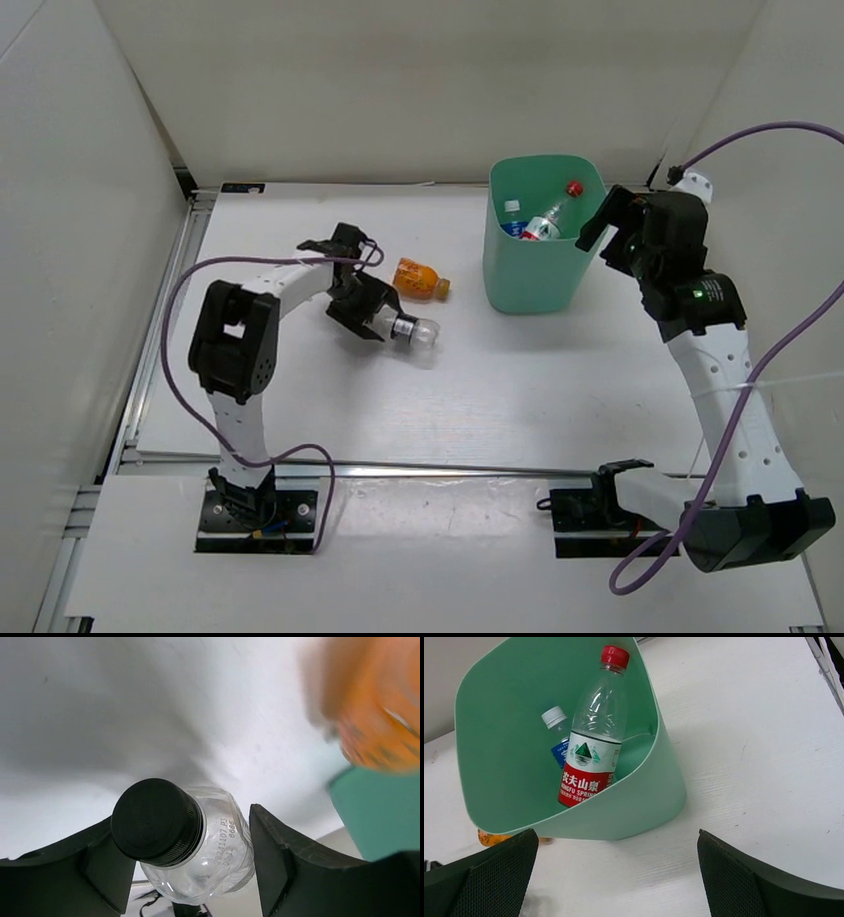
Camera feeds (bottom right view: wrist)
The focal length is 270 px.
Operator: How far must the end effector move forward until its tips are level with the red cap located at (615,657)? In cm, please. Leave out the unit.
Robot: 23.8
